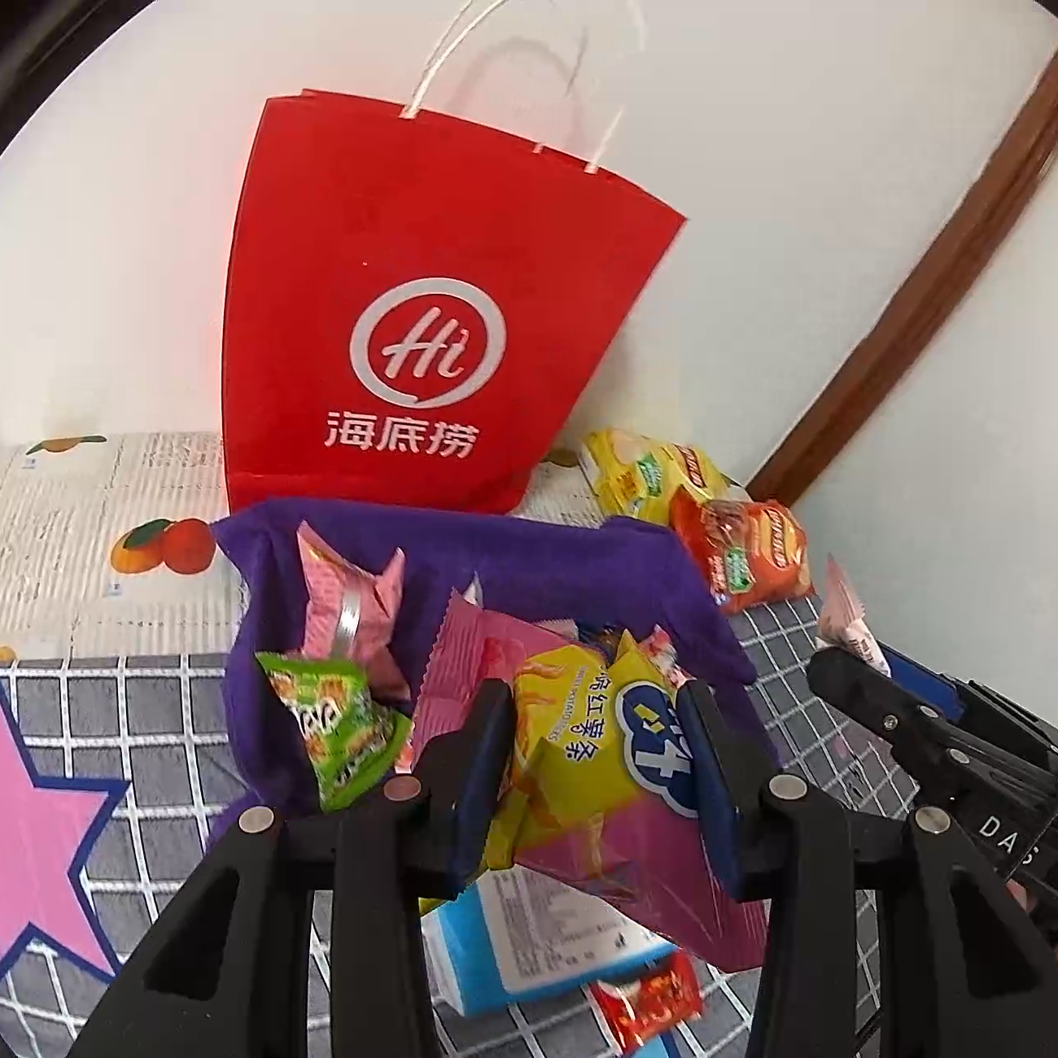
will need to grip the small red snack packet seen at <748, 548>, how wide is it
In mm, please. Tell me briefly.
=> Looks like 104 millimetres.
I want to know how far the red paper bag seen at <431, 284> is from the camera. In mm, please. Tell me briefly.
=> Somewhere near 207 millimetres.
